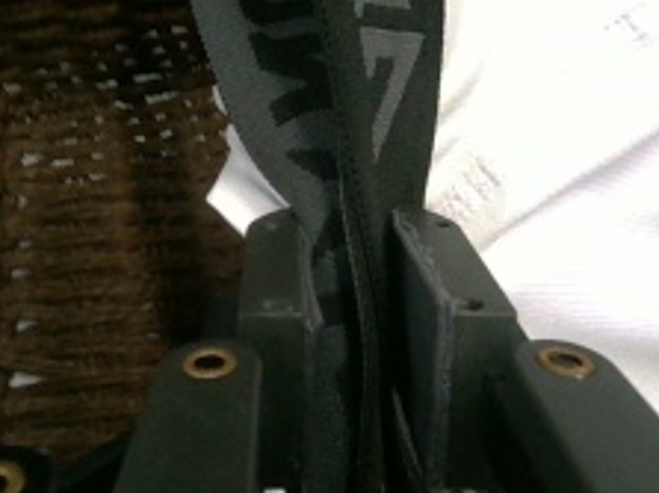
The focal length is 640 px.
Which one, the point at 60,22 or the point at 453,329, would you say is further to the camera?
the point at 60,22

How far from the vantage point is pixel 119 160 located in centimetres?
26.0

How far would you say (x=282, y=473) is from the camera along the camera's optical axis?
0.248 ft

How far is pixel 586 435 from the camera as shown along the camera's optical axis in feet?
0.19

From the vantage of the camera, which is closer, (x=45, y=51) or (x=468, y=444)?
(x=468, y=444)

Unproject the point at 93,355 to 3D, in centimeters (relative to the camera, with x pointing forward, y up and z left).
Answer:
(21.6, -3.7, 8.1)

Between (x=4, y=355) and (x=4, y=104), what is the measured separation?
0.370 feet

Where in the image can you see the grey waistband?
[329,33]

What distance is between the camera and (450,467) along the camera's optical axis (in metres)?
0.08

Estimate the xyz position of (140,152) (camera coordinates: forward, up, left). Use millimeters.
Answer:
(262, 39, 79)

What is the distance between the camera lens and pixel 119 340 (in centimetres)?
21.9

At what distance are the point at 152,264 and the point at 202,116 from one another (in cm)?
7.4

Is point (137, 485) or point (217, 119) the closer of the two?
point (137, 485)

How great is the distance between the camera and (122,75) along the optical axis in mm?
274

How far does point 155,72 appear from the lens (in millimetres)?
277

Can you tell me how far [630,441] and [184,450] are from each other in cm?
3.9

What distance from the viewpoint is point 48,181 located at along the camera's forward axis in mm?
255

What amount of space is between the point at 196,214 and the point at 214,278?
3.0cm
